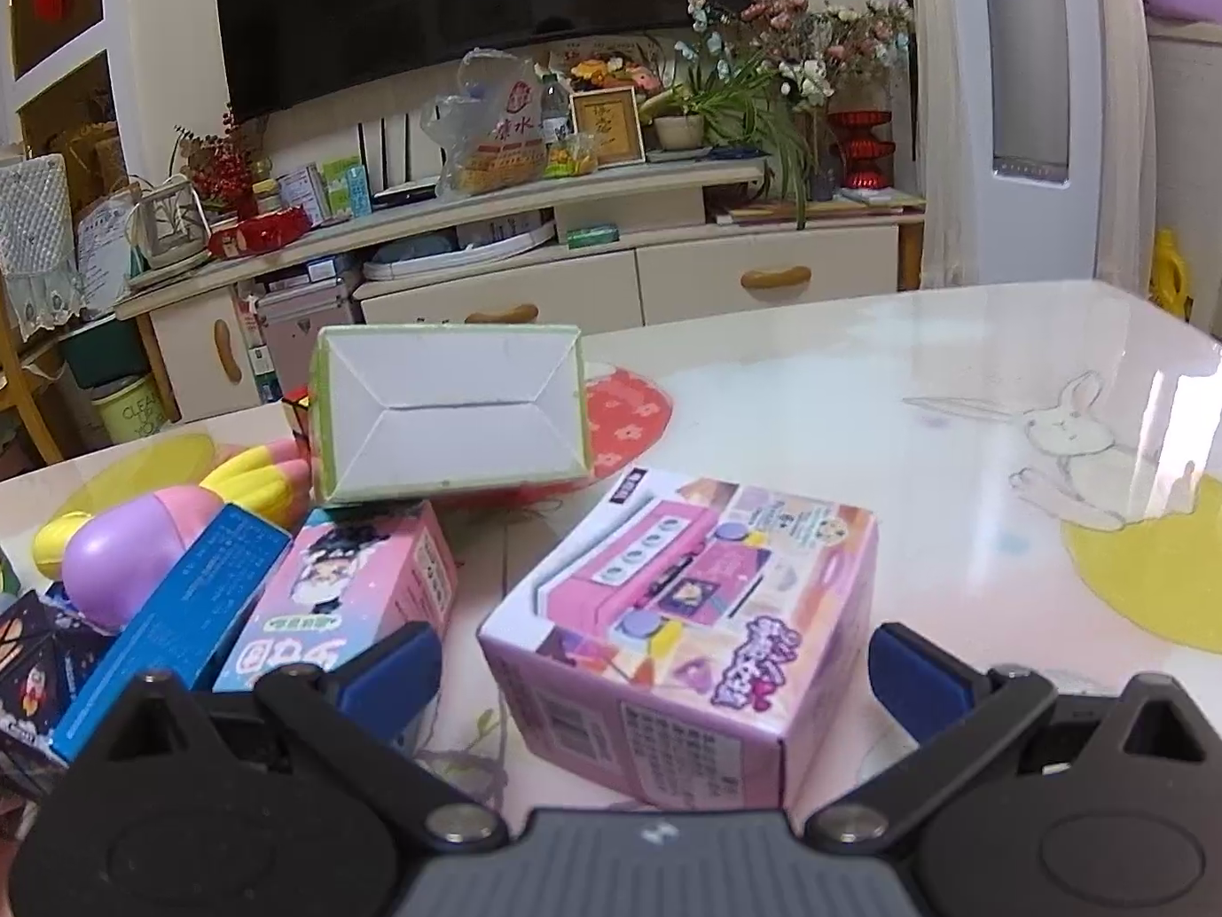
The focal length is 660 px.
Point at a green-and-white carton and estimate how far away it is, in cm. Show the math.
Location: (450, 411)
Opposite edges: (442, 324), (452, 495)
Size in pixels = √((452 − 442)² + (495 − 324)²) = 171 px
Physical size ≈ 4.9 cm
Depth = focal length × physical size ÷ size in pixels = 660 × 4.9 ÷ 171 = 18.9 cm
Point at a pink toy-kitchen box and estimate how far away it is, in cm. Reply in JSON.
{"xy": [688, 641], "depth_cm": 12.1}
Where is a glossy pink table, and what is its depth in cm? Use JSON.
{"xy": [927, 403], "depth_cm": 27.1}
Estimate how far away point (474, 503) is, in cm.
24.3
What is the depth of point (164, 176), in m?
1.115
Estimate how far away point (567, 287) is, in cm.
115.1
